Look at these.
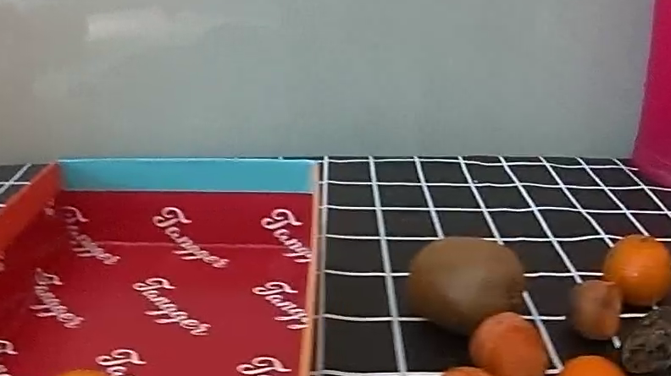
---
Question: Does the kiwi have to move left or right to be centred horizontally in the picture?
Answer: Left

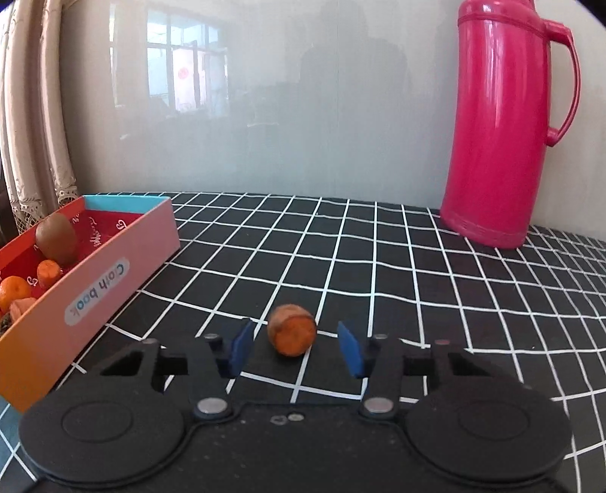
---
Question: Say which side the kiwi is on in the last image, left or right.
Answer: Left

